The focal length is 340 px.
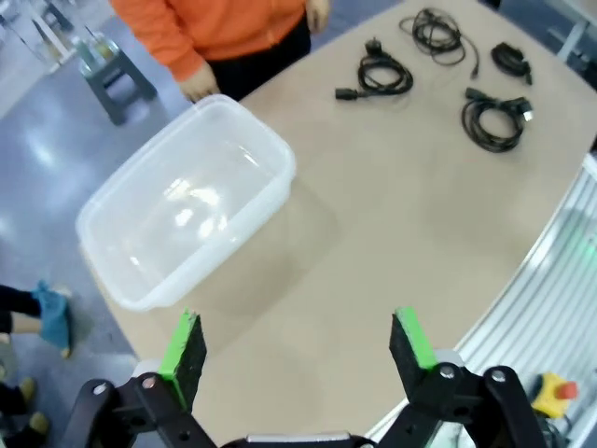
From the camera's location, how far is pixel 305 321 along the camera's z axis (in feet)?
1.642

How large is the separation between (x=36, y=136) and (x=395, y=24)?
2547 millimetres

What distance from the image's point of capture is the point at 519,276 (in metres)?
0.613

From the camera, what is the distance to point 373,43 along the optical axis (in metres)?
0.643

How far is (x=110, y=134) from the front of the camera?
1816mm

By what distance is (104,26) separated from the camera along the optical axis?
7.769 feet

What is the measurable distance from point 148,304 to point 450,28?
87.3 cm

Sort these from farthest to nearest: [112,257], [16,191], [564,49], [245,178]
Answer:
[16,191] → [564,49] → [245,178] → [112,257]

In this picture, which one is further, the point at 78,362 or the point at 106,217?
the point at 78,362

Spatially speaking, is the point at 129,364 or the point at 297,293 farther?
the point at 129,364

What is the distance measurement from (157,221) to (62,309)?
1.320 m

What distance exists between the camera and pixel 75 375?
4.393 ft

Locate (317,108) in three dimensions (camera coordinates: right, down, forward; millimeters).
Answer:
(37, -237, 630)

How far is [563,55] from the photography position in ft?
4.062

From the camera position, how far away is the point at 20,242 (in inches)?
65.05

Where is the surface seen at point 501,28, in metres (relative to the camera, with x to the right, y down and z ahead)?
(0.553, -0.550, 0.686)

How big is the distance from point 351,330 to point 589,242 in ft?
2.185
